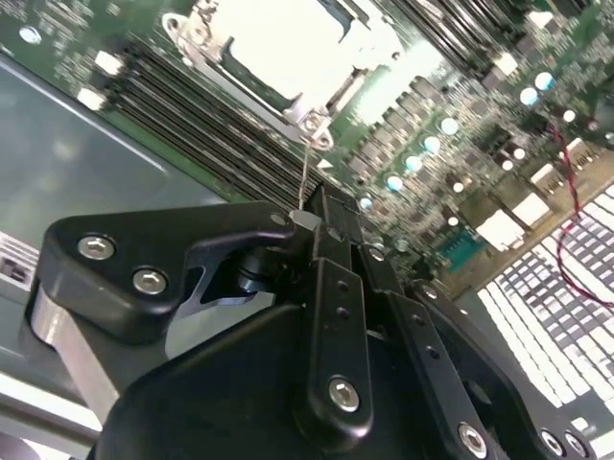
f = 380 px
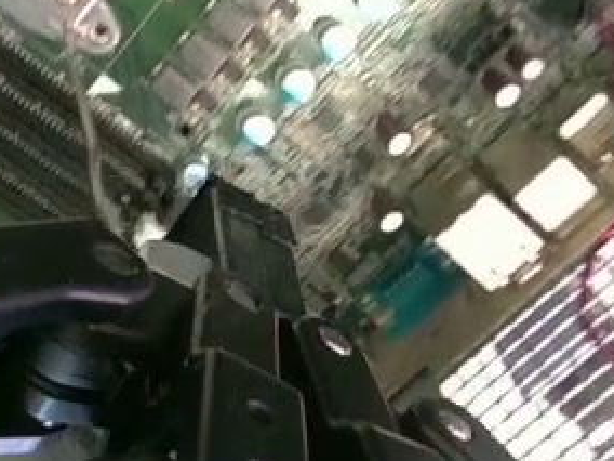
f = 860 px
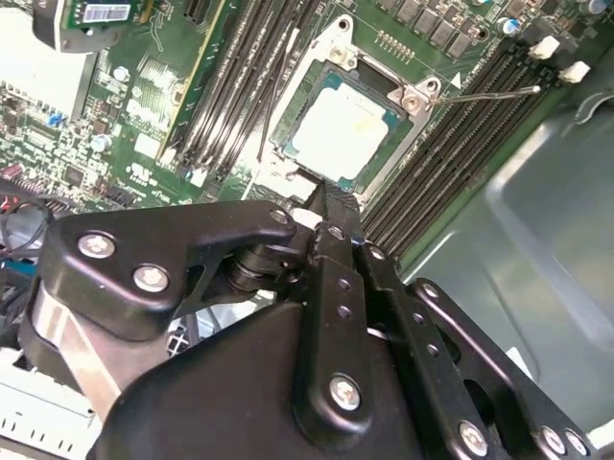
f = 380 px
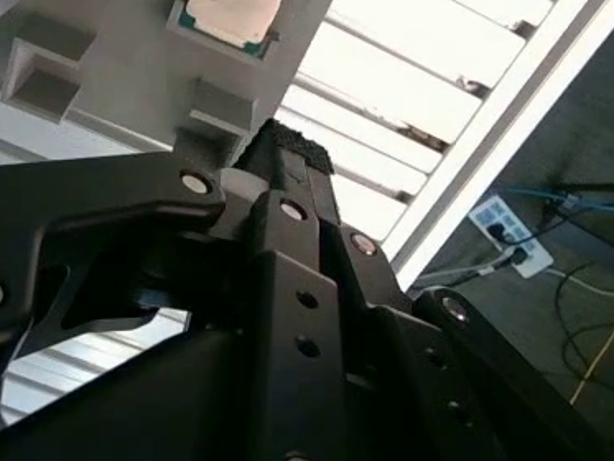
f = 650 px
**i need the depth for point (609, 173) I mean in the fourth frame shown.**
Close to 135.7 centimetres.

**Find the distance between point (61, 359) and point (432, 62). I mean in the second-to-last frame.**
I get 20.3 centimetres.

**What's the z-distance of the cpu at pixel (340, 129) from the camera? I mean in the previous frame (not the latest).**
21.1 centimetres.

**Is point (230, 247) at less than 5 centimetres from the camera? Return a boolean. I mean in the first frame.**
False

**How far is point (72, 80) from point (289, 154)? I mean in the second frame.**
Around 6.0 centimetres.

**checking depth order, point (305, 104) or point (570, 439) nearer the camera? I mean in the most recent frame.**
Going with point (570, 439).

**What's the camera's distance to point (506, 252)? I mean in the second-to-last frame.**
I'd say 18.9 centimetres.

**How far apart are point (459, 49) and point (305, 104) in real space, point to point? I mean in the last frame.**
I get 9.0 centimetres.

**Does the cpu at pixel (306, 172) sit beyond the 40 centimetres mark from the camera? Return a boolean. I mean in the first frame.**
False

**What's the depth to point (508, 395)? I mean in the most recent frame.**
The depth is 11.0 centimetres.

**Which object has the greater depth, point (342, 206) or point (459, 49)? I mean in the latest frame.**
Point (342, 206), it's more distant.

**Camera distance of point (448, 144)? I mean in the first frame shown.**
About 21.4 centimetres from the camera.

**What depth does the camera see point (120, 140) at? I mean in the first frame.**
About 20.4 centimetres from the camera.

